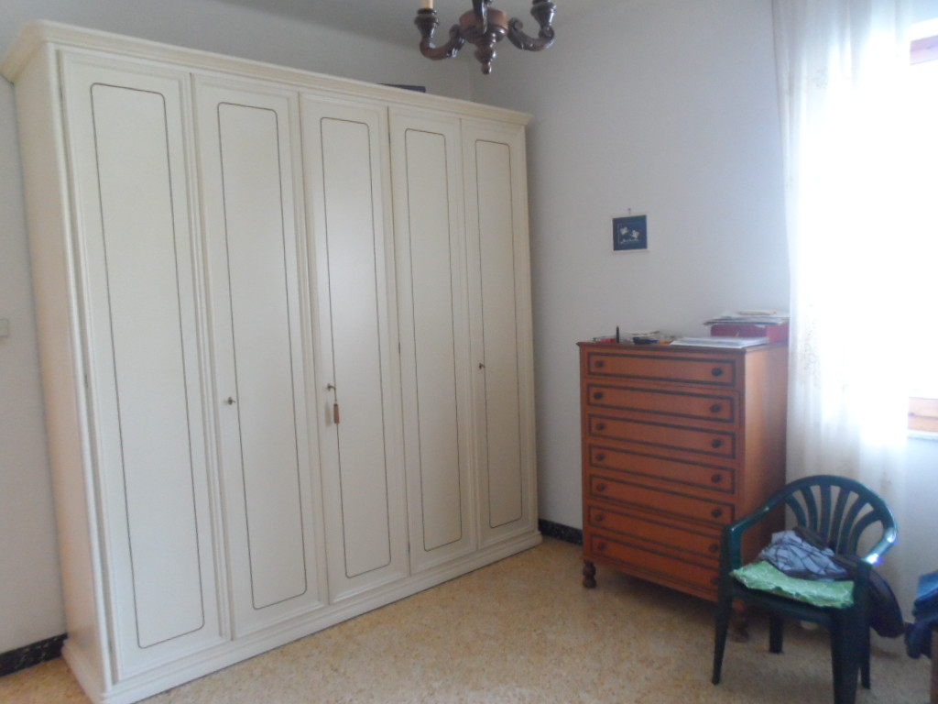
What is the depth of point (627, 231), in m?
3.586
